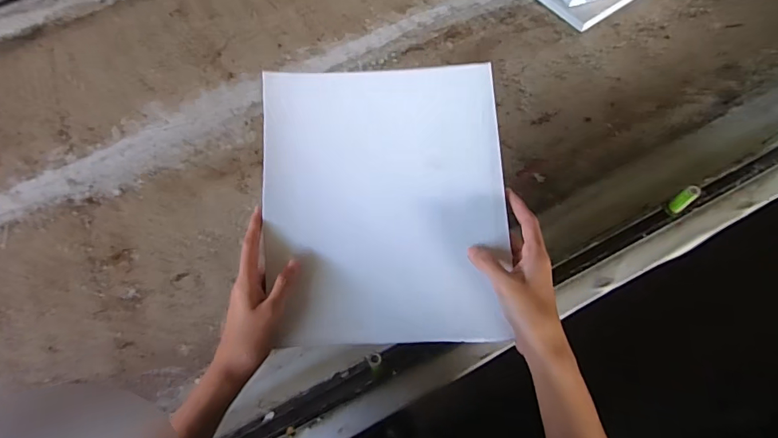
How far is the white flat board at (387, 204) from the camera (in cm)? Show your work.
Opposite edges: (387, 71), (387, 344)
Actual size: about 26.2 cm
Apparent size = 344 - 71 = 273 px
Focal length: about 460 px
Depth = focal length * actual size / apparent size = 460 * 26.2 / 273 = 44.1 cm
